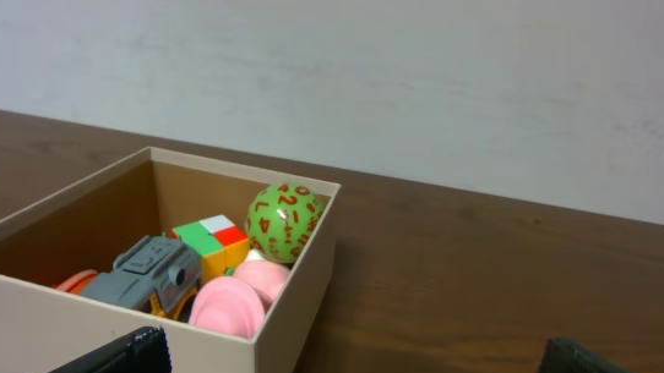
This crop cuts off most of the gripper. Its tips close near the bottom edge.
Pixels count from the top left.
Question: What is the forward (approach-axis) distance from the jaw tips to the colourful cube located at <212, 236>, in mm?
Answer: 226

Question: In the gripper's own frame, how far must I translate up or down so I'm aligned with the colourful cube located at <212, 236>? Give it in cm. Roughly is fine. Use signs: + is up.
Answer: -8

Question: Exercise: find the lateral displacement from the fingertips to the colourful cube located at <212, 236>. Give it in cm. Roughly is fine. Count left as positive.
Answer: 12

